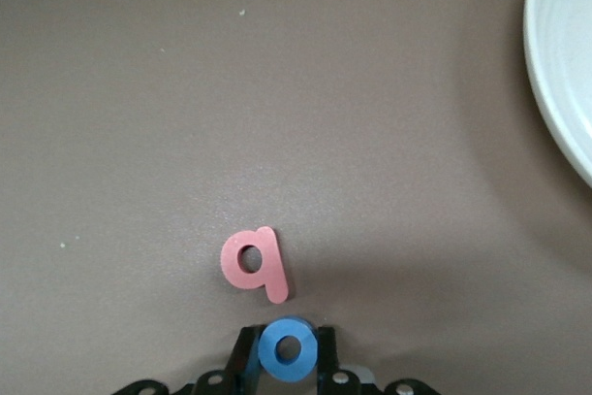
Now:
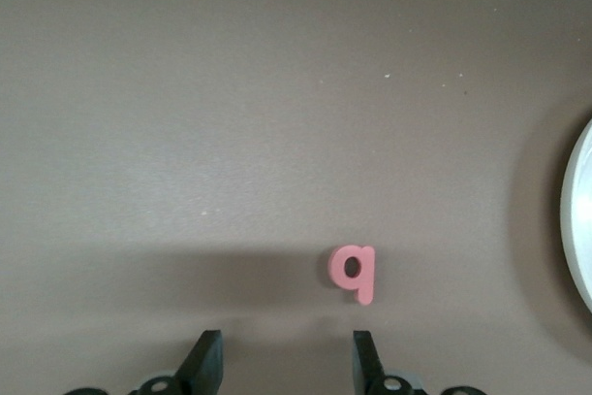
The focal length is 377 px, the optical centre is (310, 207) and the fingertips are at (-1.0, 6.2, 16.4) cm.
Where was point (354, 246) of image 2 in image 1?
[245, 232]
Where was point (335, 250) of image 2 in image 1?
[224, 244]
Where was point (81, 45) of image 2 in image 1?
out of view
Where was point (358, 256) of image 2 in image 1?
[253, 243]
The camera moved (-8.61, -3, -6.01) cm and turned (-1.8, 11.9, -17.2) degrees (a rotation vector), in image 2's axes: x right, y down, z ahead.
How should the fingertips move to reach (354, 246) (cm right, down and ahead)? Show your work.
Match in image 1: (245, 232)
Lens distortion: small
With the camera's turn undone = (245, 232) rotated by (1.8, -11.9, 17.2) degrees = (158, 188)
Parallax in x = 158 − 354 = -196 px
Pixels from centre = 158 − 310 = -152 px
Depth = (focal length × move right − pixels from centre × move ahead) / parallax = (377 × (-8.61) − (-152) × (-6.01)) / (-196) = (-3245.97 − 913.52) / (-196) = -4159.49 / (-196) = 21.2 cm
Right of the camera = (x − centre x) × depth / focal length = (354 − 310) × 21.2 / 377 = 2.5 cm
Down from the camera = (y − centre y) × depth / focal length = (246 − 207) × 21.2 / 377 = 2.2 cm
From the fingertips = (right, down, depth) − fingertips = (2.5, 2.2, 21.2) − (-1.0, 6.2, 16.4) = (3.5, -4.0, 4.8) cm
Would closing now pinch that exact spot? no
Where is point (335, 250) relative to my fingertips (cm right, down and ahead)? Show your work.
Match in image 1: (224, 244)
Lens distortion: small
With the camera's turn undone = (224, 244) rotated by (1.8, -11.9, 17.2) degrees = (132, 193)
Parallax in x = 132 − 335 = -203 px
Pixels from centre = 132 − 310 = -178 px
Depth = (focal length × move right − pixels from centre × move ahead) / parallax = (377 × (-8.61) − (-178) × (-6.01)) / (-203) = (-3245.97 − 1069.78) / (-203) = -4315.75 / (-203) = 21.3 cm
Right of the camera = (x − centre x) × depth / focal length = (335 − 310) × 21.3 / 377 = 1.4 cm
Down from the camera = (y − centre y) × depth / focal length = (250 − 207) × 21.3 / 377 = 2.4 cm
From the fingertips = (right, down, depth) − fingertips = (1.4, 2.4, 21.3) − (-1.0, 6.2, 16.4) = (2.4, -3.8, 4.9) cm
Would closing now pinch that exact spot? no
